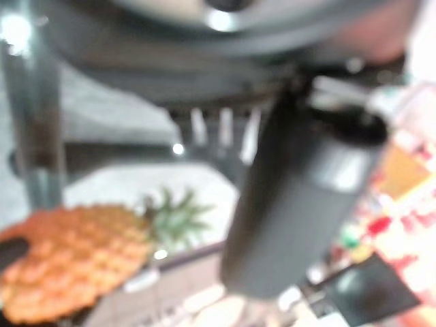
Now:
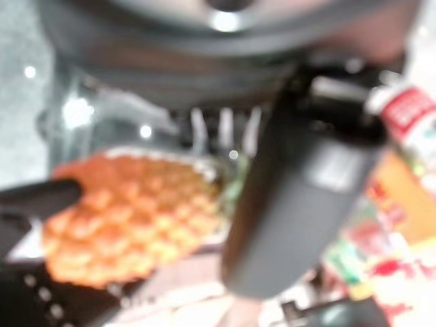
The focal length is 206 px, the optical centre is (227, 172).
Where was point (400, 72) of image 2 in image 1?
on the gripper
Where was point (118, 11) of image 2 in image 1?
on the gripper
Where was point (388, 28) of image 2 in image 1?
on the gripper
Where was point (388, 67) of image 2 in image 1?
on the gripper
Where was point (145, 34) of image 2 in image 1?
on the gripper
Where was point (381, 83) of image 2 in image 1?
on the gripper
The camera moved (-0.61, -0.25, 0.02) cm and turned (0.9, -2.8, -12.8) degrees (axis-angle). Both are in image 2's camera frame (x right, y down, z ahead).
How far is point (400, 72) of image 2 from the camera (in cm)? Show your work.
Match in image 1: it moves with the camera, so can't triangulate
Estimated depth ~ 5.6 cm
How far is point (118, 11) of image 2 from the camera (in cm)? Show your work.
Match in image 1: it moves with the camera, so can't triangulate
Estimated depth ~ 4.0 cm
